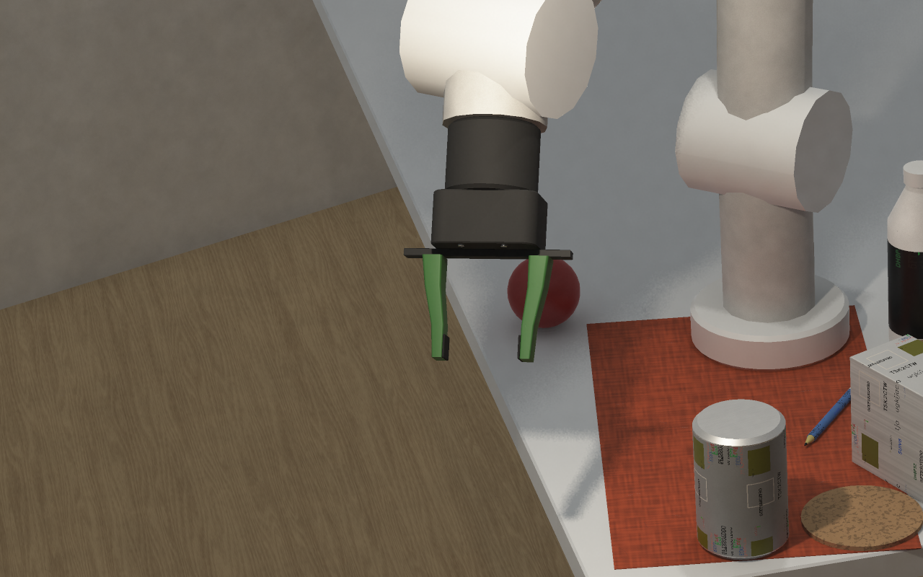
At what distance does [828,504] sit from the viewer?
273.0cm

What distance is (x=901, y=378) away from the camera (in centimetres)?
271.3

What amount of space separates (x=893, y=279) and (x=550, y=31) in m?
0.512

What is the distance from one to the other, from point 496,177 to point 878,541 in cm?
42.9

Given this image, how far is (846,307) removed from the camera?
298.2 centimetres

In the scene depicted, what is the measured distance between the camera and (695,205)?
3276mm

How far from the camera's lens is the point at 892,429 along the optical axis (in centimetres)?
273.3

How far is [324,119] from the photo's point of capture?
5479 millimetres

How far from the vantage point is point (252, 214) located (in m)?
5.470

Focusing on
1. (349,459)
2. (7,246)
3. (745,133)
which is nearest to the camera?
(745,133)

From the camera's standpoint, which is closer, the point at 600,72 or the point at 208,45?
the point at 600,72

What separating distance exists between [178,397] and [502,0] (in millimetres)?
2455

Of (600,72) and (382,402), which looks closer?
(600,72)

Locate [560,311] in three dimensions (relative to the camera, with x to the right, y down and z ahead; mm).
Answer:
(90, 21, 3030)

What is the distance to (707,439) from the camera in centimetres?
263.0

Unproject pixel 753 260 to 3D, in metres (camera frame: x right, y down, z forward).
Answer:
(0.257, -0.024, 2.938)

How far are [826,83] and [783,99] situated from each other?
66.6cm

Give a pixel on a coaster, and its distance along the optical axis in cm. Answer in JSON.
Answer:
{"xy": [862, 518], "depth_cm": 270.6}
